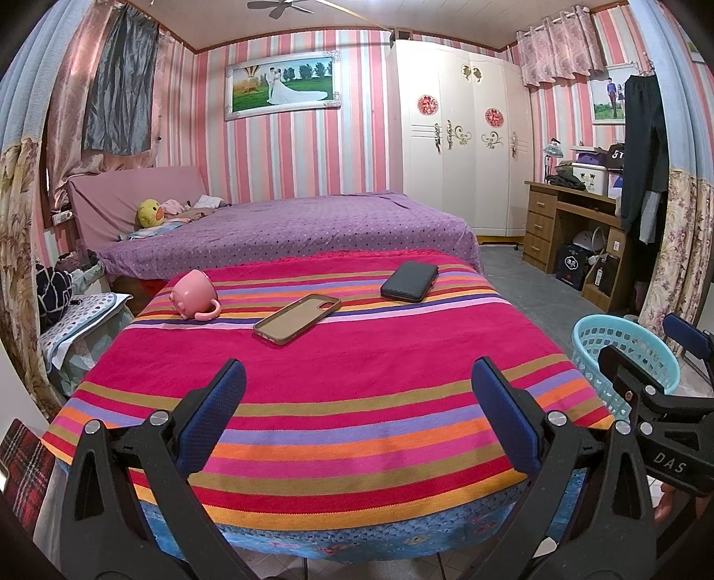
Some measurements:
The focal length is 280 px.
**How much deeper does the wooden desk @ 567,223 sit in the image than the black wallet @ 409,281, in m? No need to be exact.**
1.2

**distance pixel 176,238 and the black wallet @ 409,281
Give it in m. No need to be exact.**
1.3

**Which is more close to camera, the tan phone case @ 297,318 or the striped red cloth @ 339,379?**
striped red cloth

